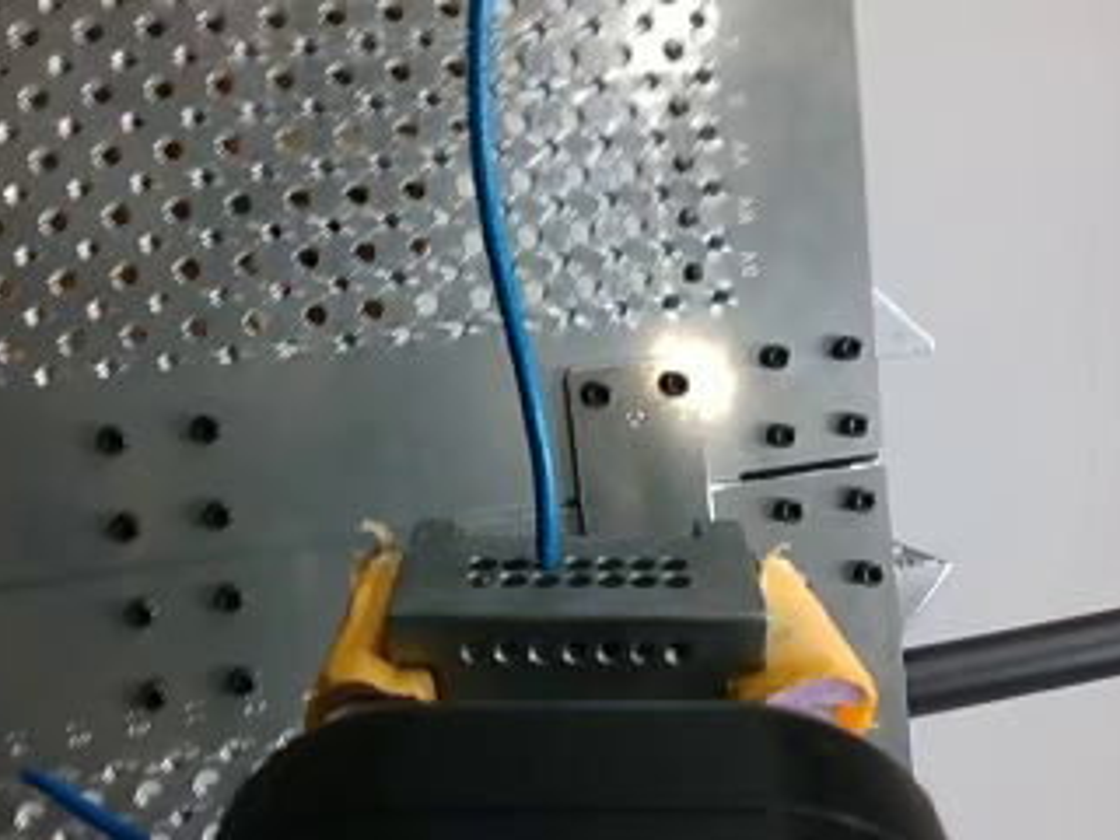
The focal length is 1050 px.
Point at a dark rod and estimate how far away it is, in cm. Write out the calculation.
Pixel: (1114, 638)
Edges: (1098, 614), (1110, 676)
Apparent size = √((1110 - 1098)² + (676 - 614)²) = 63 px
Physical size ≈ 2.8 cm
Depth = focal length × physical size / apparent size = 1050 × 2.8 / 63 = 46.7 cm
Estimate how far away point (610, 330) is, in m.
0.392
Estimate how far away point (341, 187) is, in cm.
37.0
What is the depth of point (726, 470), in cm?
40.5
